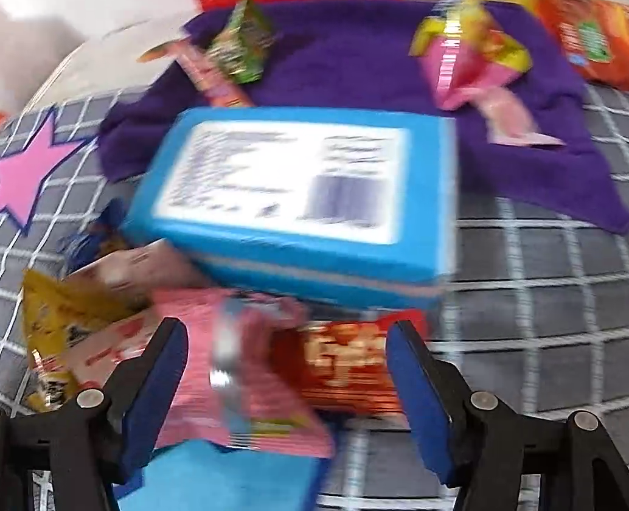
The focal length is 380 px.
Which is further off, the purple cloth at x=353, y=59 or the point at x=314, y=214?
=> the purple cloth at x=353, y=59
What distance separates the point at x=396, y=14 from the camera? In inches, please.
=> 11.8 in
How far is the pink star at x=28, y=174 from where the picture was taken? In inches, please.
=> 11.8 in
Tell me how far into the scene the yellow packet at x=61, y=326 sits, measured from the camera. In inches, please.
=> 6.2 in
